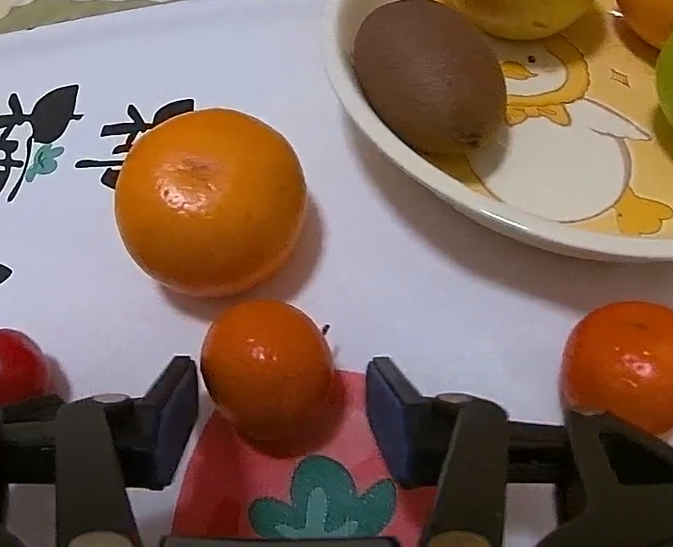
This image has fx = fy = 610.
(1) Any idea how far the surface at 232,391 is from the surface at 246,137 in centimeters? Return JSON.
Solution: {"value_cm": 7.7}
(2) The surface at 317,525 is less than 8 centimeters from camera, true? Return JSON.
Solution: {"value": false}
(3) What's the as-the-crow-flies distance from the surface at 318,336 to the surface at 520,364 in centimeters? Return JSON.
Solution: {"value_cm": 6.7}
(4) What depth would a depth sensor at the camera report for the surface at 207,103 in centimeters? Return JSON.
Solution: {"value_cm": 24.3}
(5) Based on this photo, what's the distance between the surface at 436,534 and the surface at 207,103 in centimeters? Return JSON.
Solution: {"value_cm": 21.5}
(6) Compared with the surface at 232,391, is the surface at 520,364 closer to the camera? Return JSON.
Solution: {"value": false}
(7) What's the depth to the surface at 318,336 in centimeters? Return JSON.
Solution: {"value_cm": 14.1}
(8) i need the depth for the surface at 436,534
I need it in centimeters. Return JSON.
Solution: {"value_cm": 6.4}
